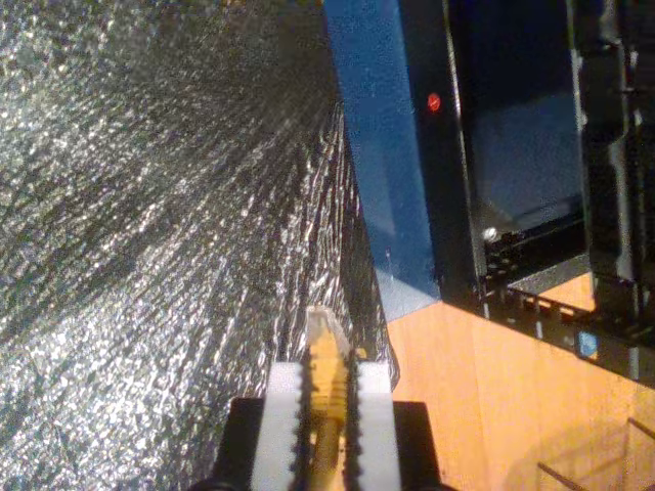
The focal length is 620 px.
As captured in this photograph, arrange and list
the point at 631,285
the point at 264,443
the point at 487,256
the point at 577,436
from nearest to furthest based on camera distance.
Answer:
the point at 264,443 < the point at 631,285 < the point at 487,256 < the point at 577,436

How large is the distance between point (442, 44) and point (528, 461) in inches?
68.56

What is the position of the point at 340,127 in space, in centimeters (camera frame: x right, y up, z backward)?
(0.3, 6.6, -35.2)

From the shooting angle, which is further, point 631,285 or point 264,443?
point 631,285

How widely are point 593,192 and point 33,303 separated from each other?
0.872 ft

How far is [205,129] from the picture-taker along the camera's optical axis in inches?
12.17

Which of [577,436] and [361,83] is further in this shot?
[577,436]

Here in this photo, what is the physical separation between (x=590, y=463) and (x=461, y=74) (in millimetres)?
1978

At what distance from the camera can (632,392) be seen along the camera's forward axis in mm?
2082

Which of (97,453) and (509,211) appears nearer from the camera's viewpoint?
(97,453)

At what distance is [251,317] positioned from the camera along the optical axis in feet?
1.08

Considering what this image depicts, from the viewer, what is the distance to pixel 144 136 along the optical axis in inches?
11.57

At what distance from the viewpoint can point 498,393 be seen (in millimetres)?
1733

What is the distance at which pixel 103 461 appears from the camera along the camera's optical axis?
29.4cm

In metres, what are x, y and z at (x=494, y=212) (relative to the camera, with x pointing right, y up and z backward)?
(0.120, 0.023, -0.467)

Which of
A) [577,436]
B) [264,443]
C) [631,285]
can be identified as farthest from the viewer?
[577,436]

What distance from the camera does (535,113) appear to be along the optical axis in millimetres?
476

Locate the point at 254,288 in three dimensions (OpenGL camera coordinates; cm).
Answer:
(-4.3, -2.4, -32.9)

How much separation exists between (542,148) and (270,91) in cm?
25.3

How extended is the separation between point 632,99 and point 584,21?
0.04 meters

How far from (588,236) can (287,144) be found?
0.537 ft

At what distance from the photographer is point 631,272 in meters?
0.30

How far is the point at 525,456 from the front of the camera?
1847mm
